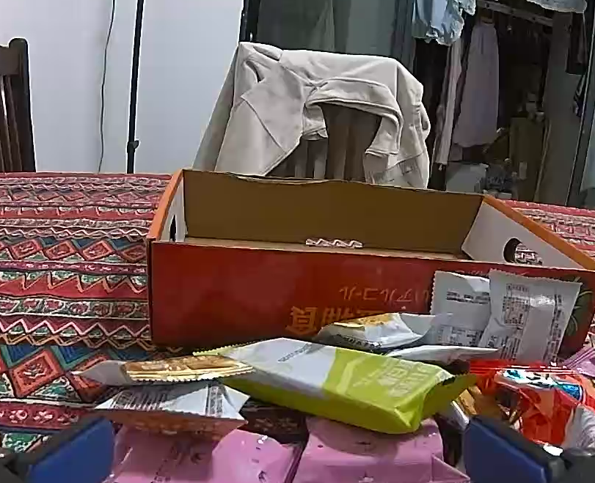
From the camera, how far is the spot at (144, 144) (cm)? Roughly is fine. 191 centimeters.
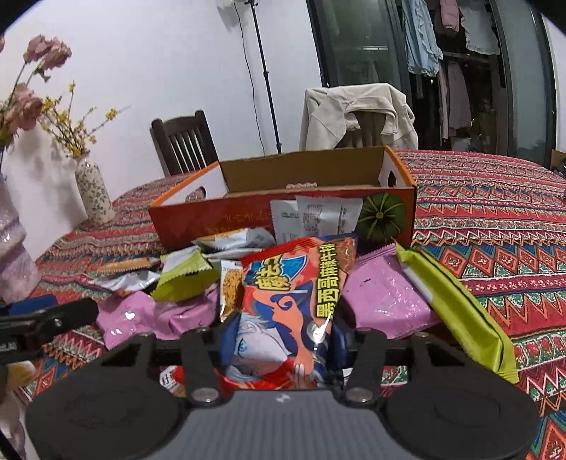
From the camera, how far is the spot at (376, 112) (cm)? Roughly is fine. 105 centimeters.
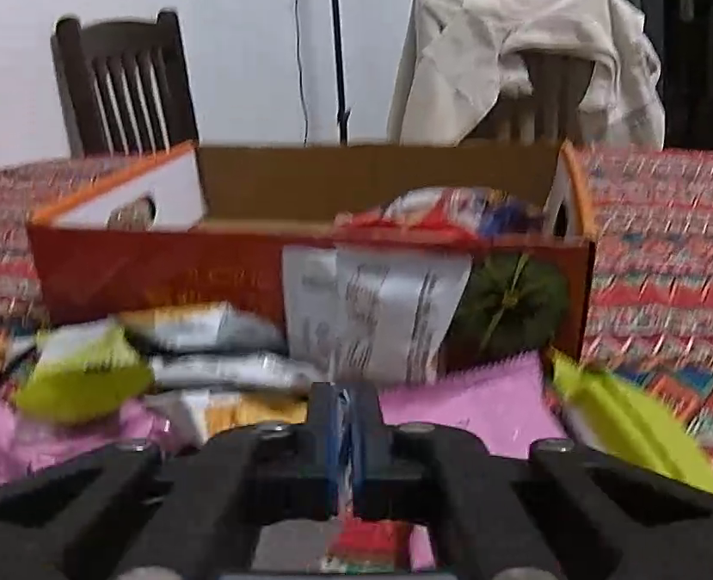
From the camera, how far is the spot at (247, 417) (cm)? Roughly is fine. 25 centimeters.
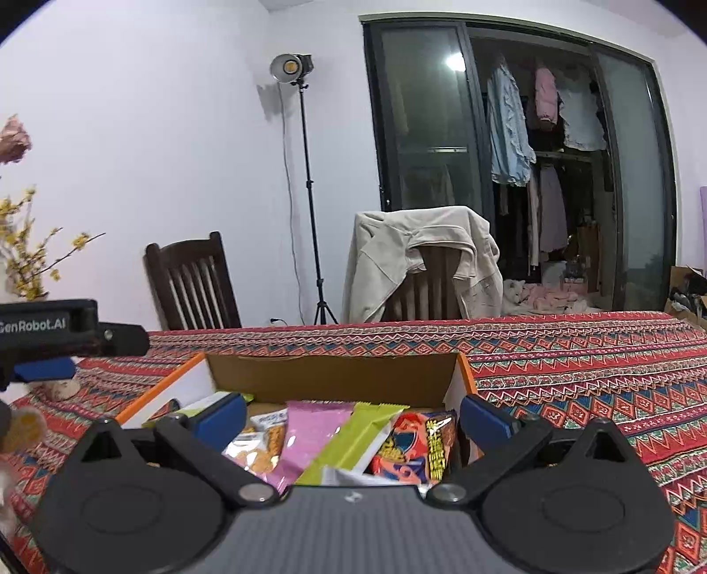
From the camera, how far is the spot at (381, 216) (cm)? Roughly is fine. 112 centimeters.
